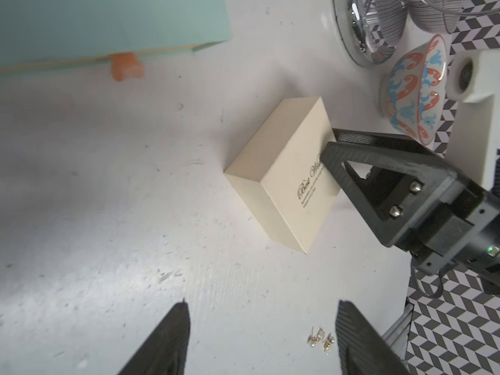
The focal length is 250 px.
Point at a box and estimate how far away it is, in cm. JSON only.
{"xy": [277, 174], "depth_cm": 16.5}
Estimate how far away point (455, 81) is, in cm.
17.9
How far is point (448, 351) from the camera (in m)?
0.573
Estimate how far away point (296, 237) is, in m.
0.183
